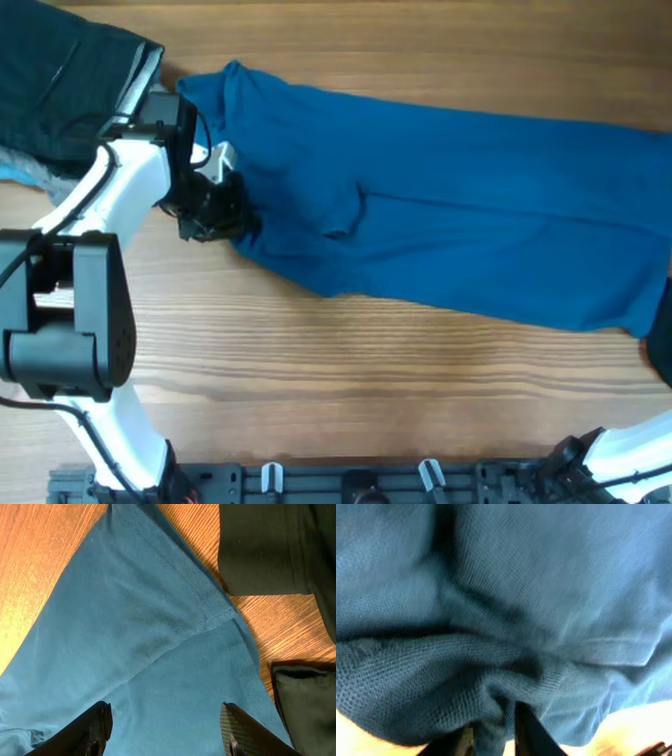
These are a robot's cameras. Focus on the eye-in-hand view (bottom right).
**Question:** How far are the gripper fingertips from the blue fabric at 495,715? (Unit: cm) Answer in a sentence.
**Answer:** The distance from the fingertips to the blue fabric at 495,715 is 0.2 cm.

